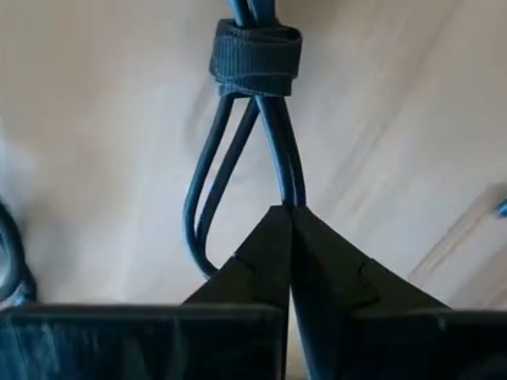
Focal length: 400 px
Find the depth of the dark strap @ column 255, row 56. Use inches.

3.8 in.

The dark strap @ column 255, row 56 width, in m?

Something like 0.022 m.

